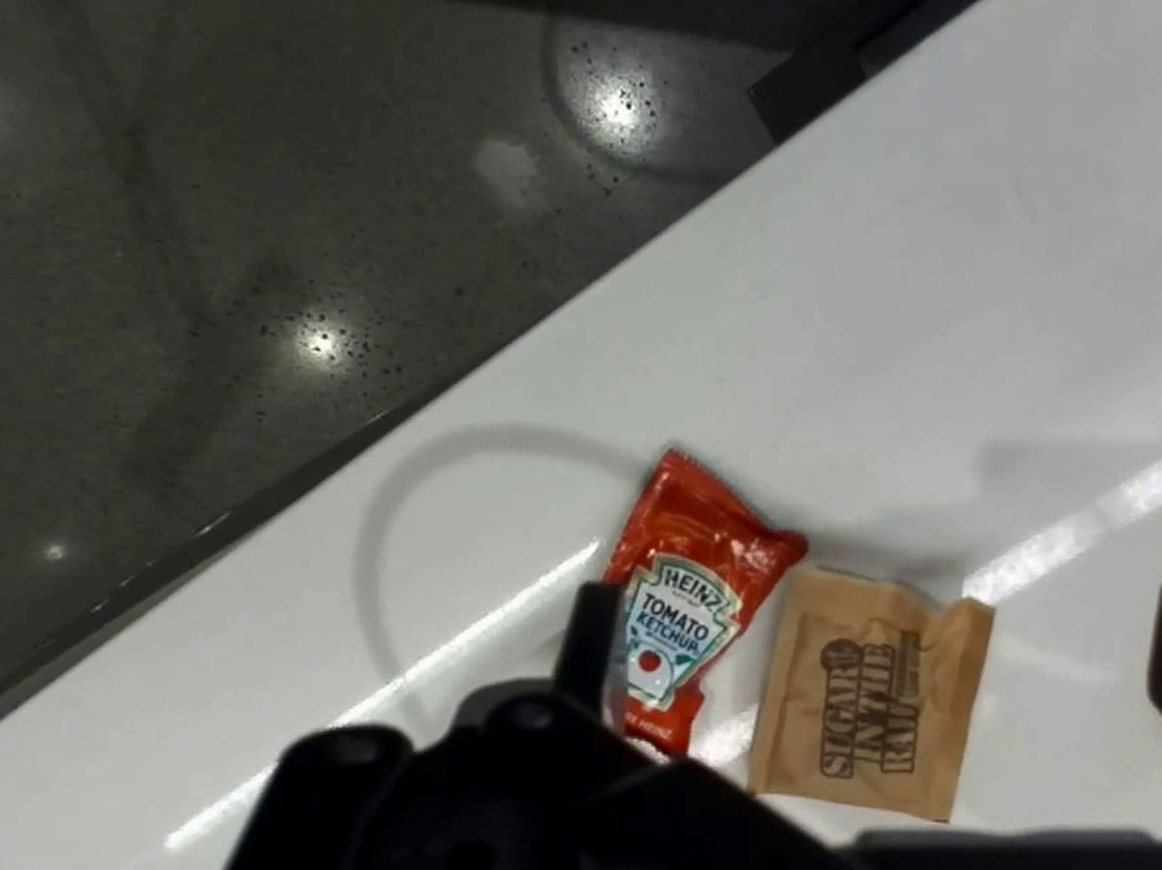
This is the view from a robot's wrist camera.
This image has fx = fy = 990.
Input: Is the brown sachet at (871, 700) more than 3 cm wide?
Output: yes
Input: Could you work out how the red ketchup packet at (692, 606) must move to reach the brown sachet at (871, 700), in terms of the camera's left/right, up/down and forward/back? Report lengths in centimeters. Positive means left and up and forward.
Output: [-4.3, -2.3, +0.3]
